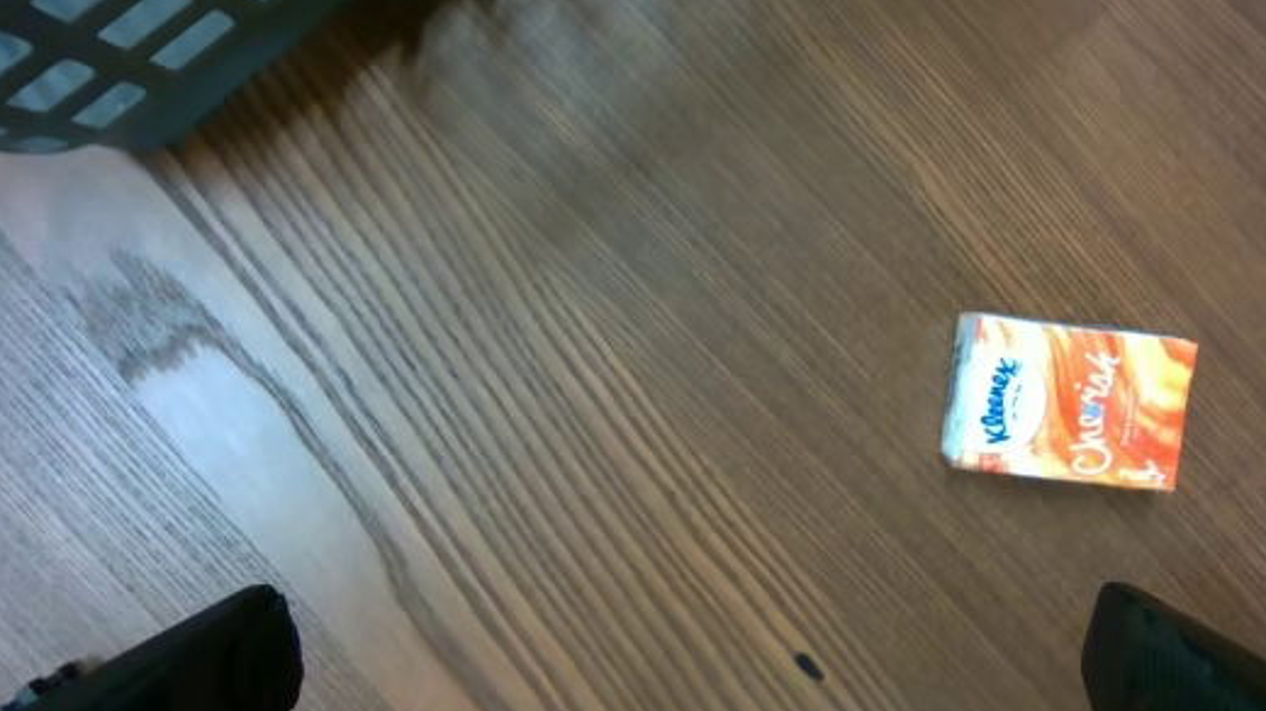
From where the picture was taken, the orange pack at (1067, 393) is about 256 mm away.
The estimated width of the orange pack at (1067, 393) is 49 mm.
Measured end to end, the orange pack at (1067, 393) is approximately 72 mm.
